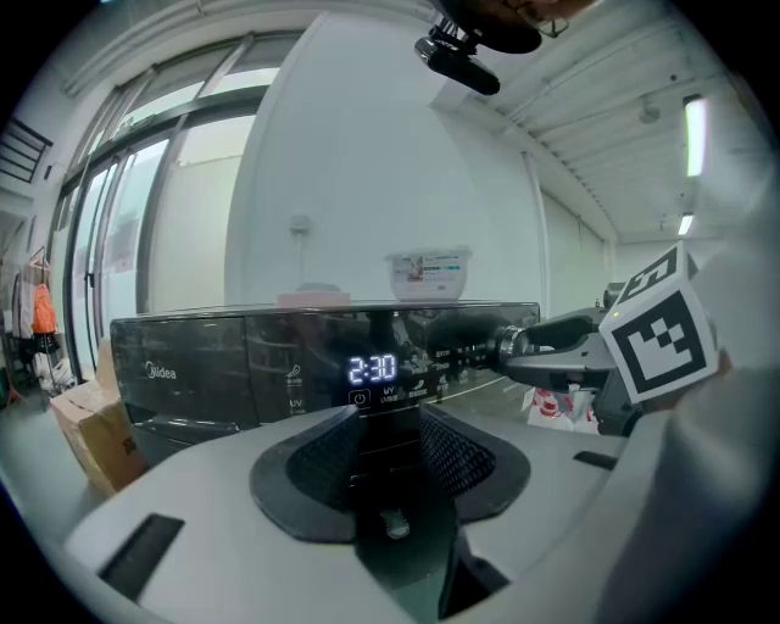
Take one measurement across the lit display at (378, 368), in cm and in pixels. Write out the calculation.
Actual size ≈ 4.1 cm
Opposite edges: (348, 372), (396, 367)
Apparent size = √((396 - 348)² + (372 - 367)²) = 48 px
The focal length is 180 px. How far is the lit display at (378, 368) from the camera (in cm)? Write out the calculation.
Depth = focal length × actual size / apparent size = 180 × 4.1 / 48 = 15.4 cm
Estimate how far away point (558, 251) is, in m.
1.75
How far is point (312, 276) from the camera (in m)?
0.86
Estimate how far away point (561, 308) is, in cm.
179.1
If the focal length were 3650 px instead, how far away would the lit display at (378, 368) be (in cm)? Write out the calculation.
Depth = focal length × actual size / apparent size = 3650 × 4.1 / 48 = 311.8 cm
